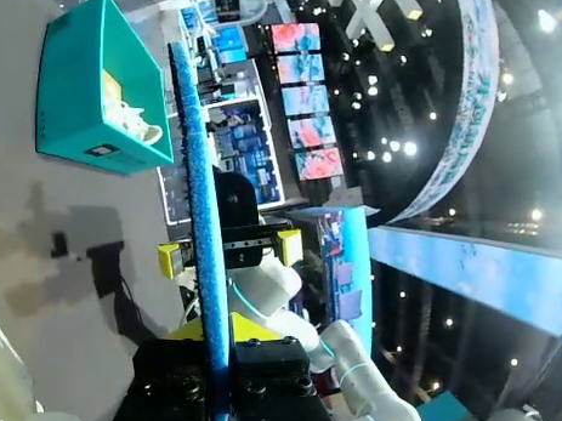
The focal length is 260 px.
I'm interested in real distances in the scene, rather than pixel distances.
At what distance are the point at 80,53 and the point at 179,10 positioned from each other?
207.51 inches

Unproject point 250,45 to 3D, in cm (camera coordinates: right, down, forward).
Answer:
(-61.6, -448.5, 591.5)

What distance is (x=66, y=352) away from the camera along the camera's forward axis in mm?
233

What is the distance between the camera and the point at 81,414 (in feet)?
0.67

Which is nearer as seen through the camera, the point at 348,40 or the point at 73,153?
the point at 73,153

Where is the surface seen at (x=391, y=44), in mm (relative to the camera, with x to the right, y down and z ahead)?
(2292, -3163, 3875)

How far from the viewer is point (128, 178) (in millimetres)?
601

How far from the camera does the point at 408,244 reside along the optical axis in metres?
4.43

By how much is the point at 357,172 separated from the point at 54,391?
6.61 meters

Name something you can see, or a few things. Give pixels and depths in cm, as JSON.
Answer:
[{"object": "insole", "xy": [199, 210], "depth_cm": 7.4}]

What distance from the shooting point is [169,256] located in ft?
0.59

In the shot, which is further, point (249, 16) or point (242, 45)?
point (242, 45)

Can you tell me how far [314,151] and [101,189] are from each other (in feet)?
20.89

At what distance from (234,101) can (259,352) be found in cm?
680.3

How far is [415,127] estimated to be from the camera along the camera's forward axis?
4336mm

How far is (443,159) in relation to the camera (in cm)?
358.0

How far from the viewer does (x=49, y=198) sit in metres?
0.28
